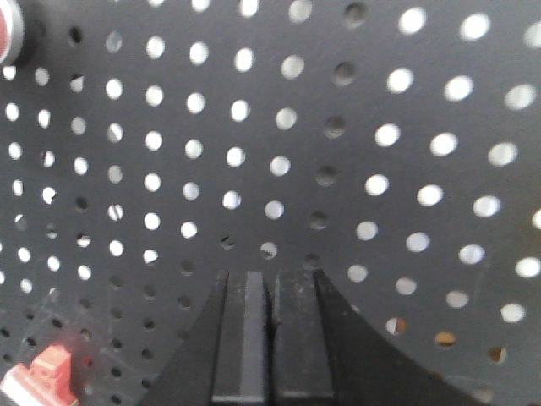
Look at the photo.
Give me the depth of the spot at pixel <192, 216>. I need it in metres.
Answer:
0.162
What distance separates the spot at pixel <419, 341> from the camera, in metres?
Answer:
0.149
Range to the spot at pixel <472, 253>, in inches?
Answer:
5.4
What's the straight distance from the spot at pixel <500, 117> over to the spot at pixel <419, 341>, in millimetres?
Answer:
80
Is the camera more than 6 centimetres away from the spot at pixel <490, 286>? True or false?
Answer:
True.
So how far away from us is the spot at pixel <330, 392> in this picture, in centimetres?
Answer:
7.0
